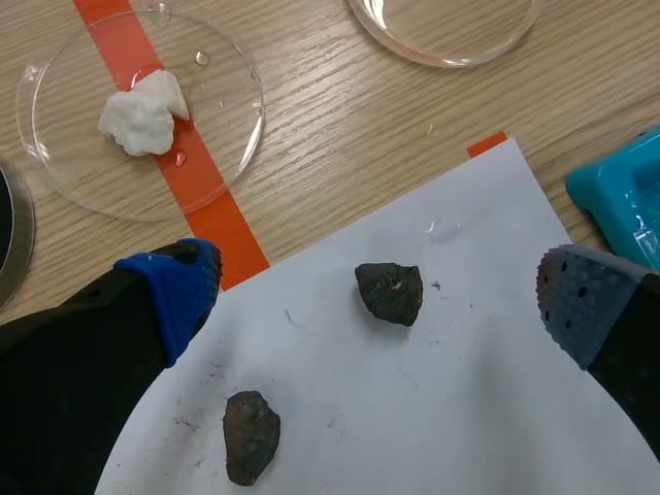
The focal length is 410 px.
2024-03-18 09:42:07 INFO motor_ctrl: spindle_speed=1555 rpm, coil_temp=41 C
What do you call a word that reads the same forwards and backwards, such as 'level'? A palindrome
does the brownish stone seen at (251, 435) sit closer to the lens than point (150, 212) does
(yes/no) yes
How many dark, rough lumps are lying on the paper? Two
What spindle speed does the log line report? 1555 rpm
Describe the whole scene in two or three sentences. A wooden-looking surface holds a sheet of white paper with two dark, rough lumps and some scattered dark specks on it. Nearby are clear round dishes, one with a white lump in it, along with orange tape and part of a turquoise object. Two dark gripper fingers, one with a blue tip and one with a grayish-blue tip, reach in from the sides.
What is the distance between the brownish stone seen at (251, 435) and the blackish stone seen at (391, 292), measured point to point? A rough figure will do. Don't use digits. seven centimetres
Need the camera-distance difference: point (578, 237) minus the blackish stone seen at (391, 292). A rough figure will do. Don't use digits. three centimetres
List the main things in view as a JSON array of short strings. ["white paper", "dark rough lumps", "clear round dishes", "white lump", "orange tape", "turquoise object", "gripper fingers", "wood-grain surface"]
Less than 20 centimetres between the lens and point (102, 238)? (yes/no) yes
